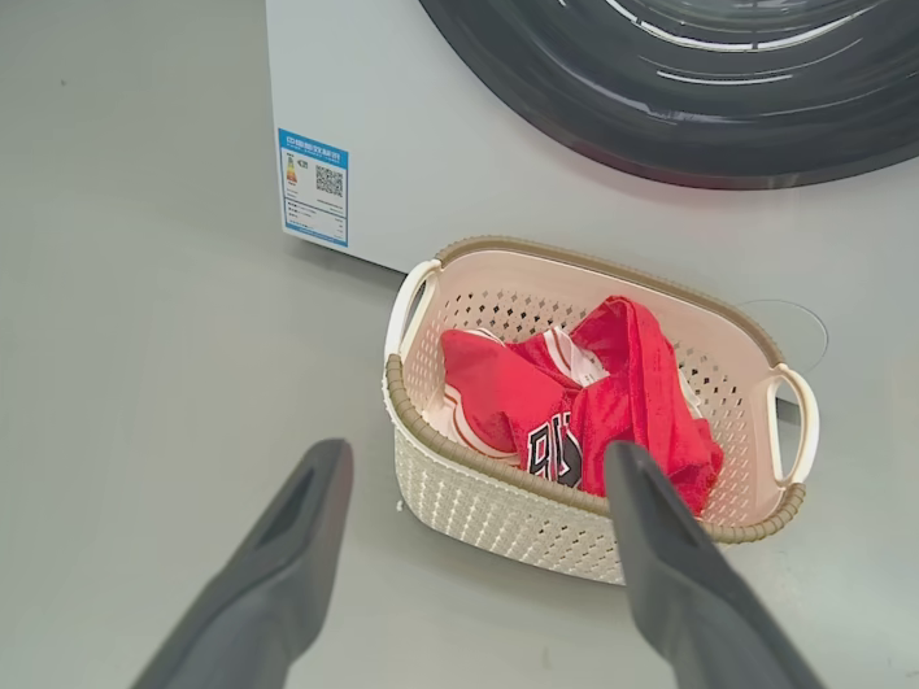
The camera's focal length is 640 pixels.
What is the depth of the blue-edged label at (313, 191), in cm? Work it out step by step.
True span: about 9.6 cm
Edges: (312, 138), (314, 237)
Apparent span = sqrt((314 - 312)^2 + (237 - 138)^2) = 99 px
Depth = focal length * true span / apparent span = 640 * 9.6 / 99 = 62.1 cm
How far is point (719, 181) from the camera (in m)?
0.45
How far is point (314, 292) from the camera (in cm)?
59.5
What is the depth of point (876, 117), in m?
0.40
